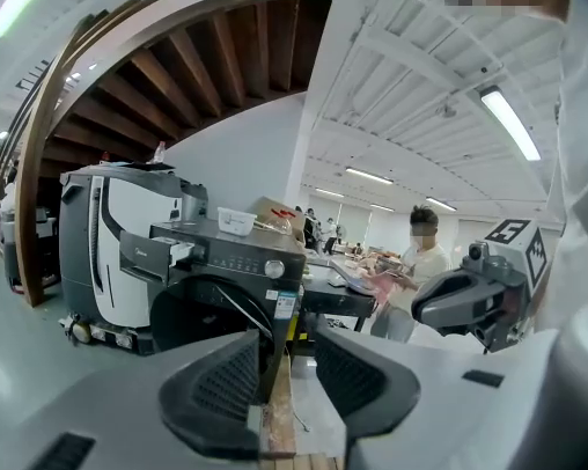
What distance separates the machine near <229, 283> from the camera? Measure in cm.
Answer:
55.6 centimetres
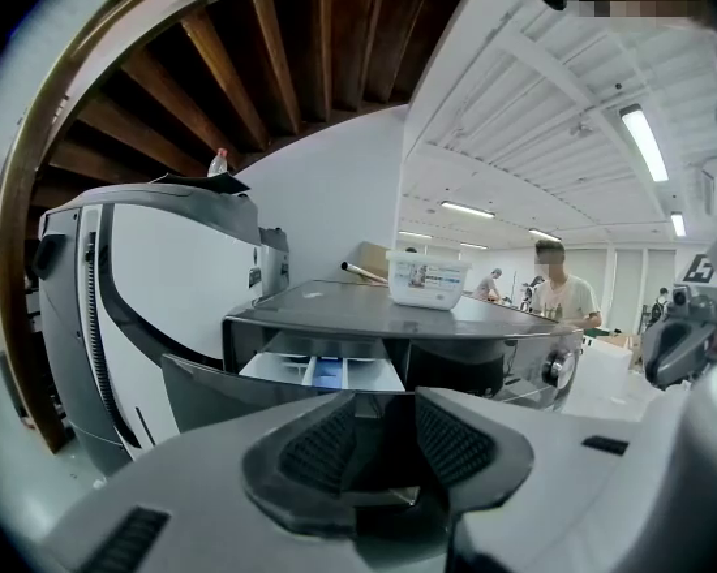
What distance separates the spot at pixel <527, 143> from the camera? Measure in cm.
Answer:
145.8 centimetres
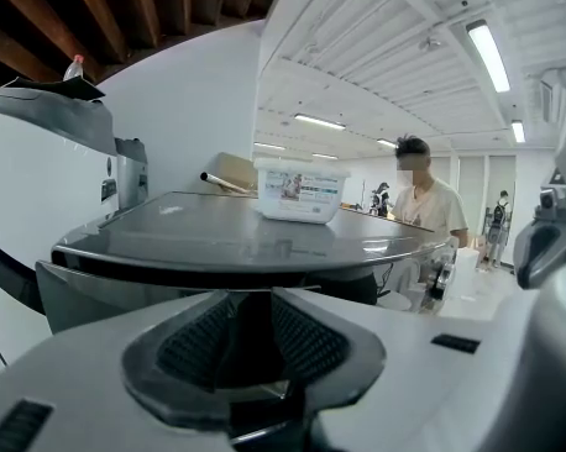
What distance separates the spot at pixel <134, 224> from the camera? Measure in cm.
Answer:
17.9 centimetres
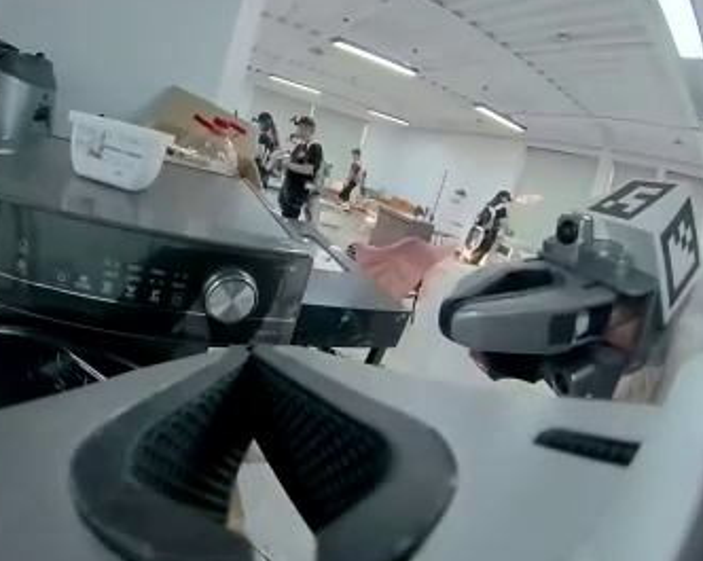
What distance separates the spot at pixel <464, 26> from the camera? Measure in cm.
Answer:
246.3 centimetres
